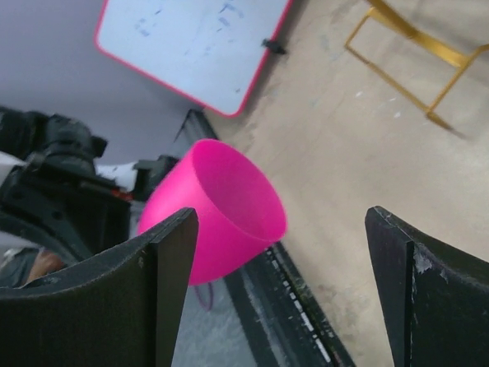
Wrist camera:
> would 6 inches of forward travel leave the gripper short of the pink cup at (216,183)
Answer yes or no.
No
> Could you work out how far sideways the hand has to go to line up with the pink cup at (216,183)? Use a full sentence.
The left/right gap between the gripper fingers and the pink cup at (216,183) measures 1.8 inches left.
